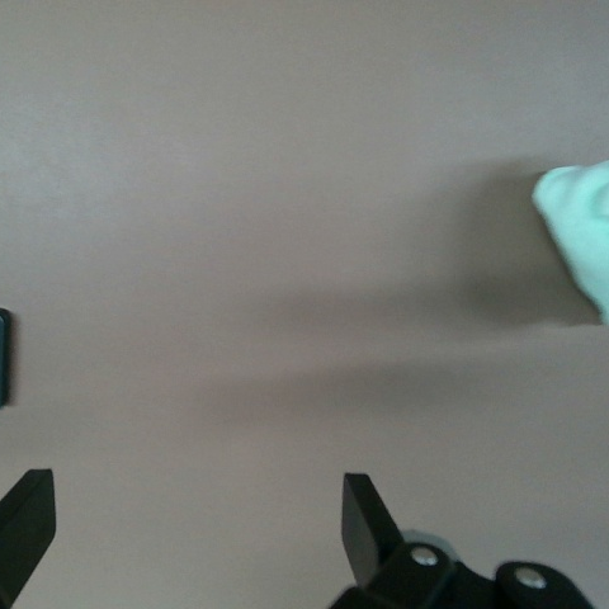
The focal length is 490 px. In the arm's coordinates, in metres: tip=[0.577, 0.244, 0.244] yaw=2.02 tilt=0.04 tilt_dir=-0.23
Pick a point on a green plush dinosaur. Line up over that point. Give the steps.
Green plush dinosaur: pixel (585, 203)
Going straight down, the gripper lands at: (226, 335)
Gap right in the picture ≈ 0.246 m
Gap up in the picture ≈ 0.101 m
Picture right, in the arm's axes = (cos(yaw), sin(yaw)) = (cos(2.02), sin(2.02)) = (-0.434, 0.901)
Picture up, in the arm's axes = (-sin(yaw), cos(yaw)) = (-0.901, -0.434)
Move = gap right × picture right + gap up × picture up = 0.246 × (-0.434, 0.901) + 0.101 × (-0.901, -0.434) = (-0.198, 0.178) m
Target = tip + move = (0.577, 0.244) + (-0.198, 0.178) = (0.379, 0.422) m
Length of the move = √((-0.198)² + 0.178²) = 0.266 m
Lined up to begin with (within 0.02 m)? 0.266 ≥ 0.02, so no
